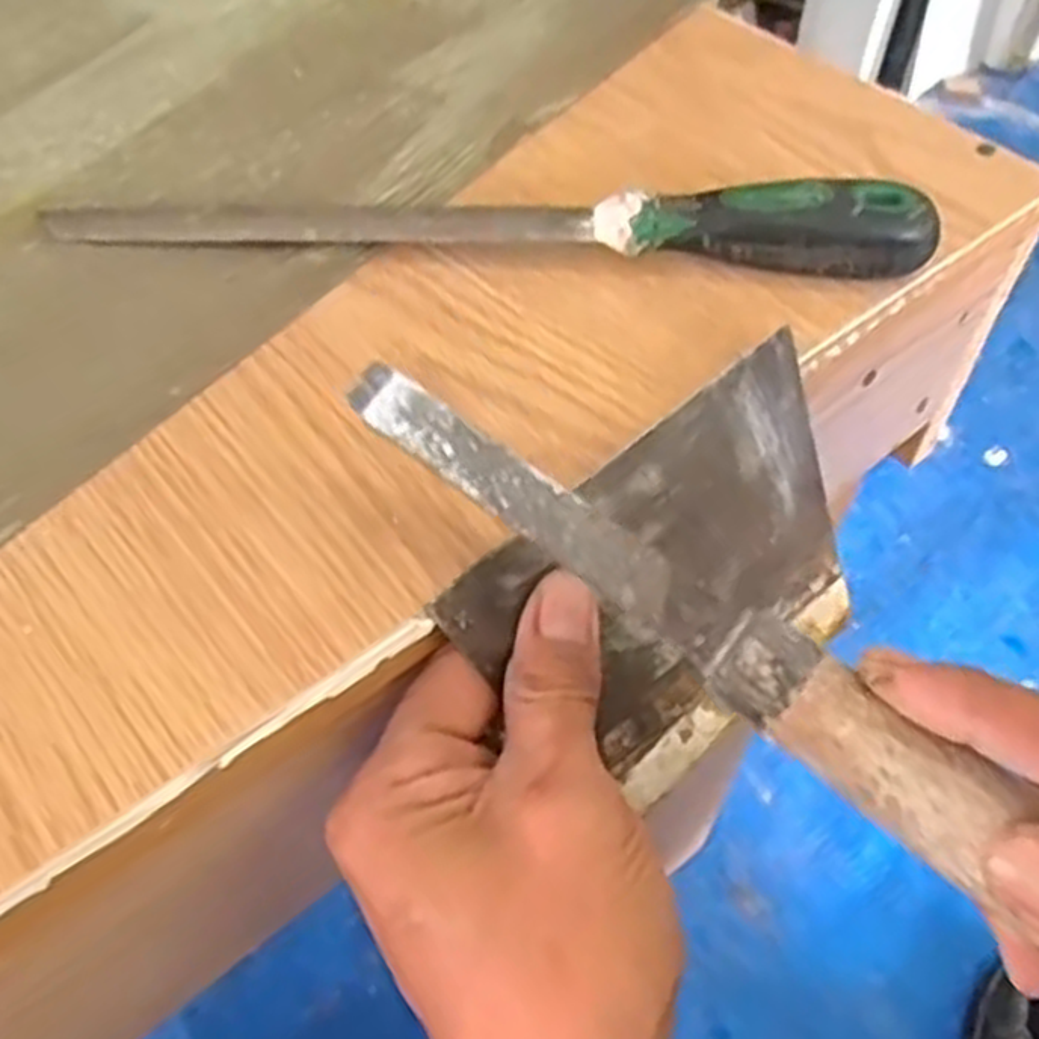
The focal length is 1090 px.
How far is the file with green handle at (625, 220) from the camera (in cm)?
37.2
